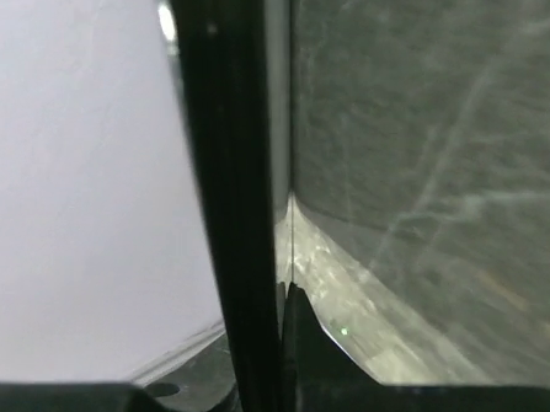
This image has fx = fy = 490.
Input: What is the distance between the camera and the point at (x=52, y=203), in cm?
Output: 59.0 cm
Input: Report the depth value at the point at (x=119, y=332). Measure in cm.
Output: 77.0 cm
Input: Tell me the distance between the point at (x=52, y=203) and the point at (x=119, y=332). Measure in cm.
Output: 27.3 cm
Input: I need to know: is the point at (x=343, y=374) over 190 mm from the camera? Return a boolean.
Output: false
